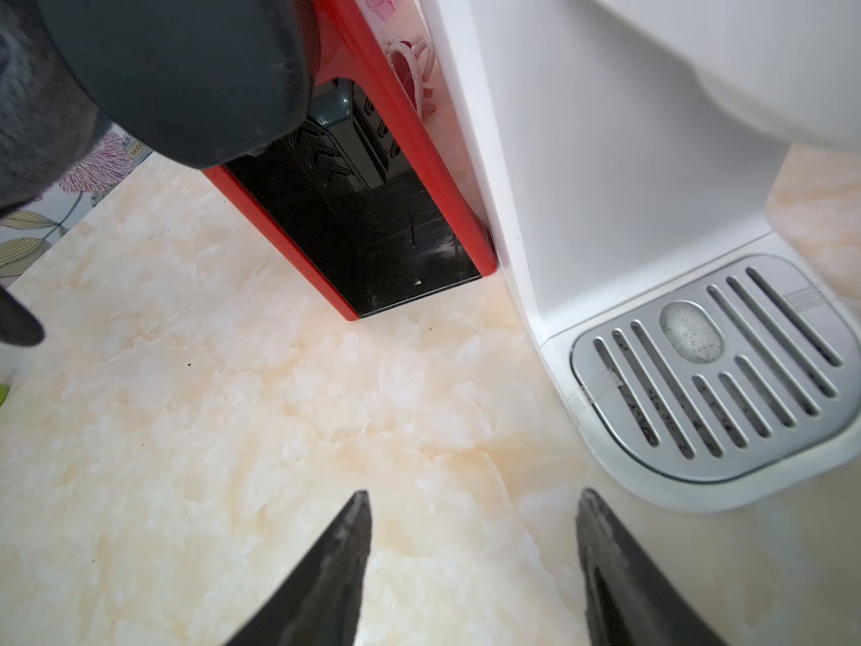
- How much reach is still needed along the approach axis to get level with the white machine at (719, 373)? In millimetres, please. Number only.
= 59
- How much should the hand move in the plane at right angles to the fingers to point right at the white machine? In millimetres, please. Number only. Count right and down as positive.
= [99, -1]
